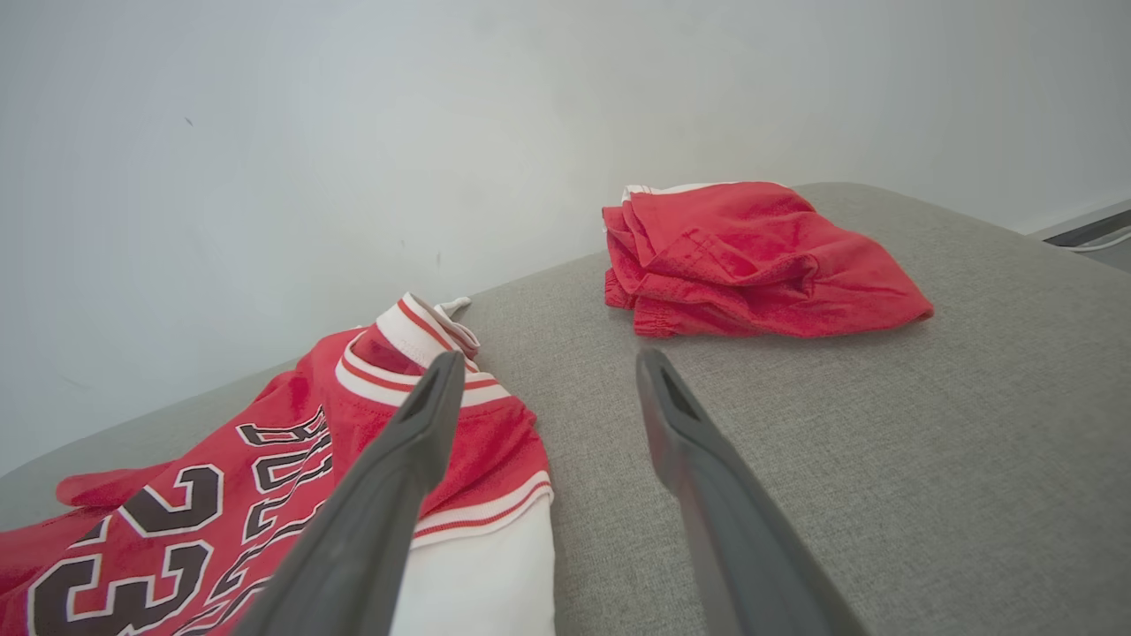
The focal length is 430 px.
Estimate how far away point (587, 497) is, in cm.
18.4
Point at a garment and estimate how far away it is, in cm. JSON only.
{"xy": [151, 564], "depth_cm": 20.3}
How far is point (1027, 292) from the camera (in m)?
0.211
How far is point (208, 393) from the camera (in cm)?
40.7
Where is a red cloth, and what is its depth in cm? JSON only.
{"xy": [736, 266], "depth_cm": 21.9}
